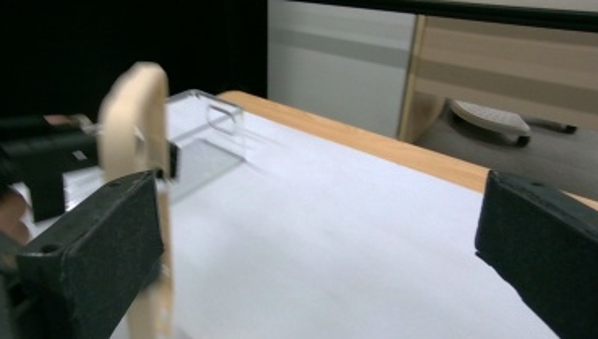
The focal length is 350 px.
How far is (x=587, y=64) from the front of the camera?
3.674 ft

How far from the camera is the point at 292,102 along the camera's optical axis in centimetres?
186.1

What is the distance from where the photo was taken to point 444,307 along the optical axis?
282 millimetres

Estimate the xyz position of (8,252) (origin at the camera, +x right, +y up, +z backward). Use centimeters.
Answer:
(-9.7, -2.8, -11.5)

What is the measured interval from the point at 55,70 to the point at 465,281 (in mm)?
1097

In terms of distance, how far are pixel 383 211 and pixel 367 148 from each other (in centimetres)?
16.8

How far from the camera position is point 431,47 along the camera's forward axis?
4.510 ft

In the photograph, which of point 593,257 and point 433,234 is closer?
point 593,257

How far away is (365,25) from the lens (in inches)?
57.24

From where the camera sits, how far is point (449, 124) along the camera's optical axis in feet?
6.381

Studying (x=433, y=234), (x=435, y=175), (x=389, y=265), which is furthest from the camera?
(x=435, y=175)

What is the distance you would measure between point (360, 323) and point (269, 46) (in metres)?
1.698

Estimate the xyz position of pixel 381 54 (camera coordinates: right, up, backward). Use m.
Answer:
(0.343, 0.480, -1.466)

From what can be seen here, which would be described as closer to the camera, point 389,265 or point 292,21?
point 389,265

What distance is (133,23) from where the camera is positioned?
42.02 inches

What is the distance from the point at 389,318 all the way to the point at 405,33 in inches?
52.07

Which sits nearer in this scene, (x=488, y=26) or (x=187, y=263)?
(x=187, y=263)

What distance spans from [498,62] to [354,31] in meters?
0.568

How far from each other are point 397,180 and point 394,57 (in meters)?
1.156

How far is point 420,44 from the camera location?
1.393m

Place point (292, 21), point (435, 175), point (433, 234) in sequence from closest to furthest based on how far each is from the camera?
point (433, 234) → point (435, 175) → point (292, 21)

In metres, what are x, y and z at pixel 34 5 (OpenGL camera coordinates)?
(-0.669, 0.415, -0.854)

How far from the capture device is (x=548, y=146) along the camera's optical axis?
173.4 centimetres
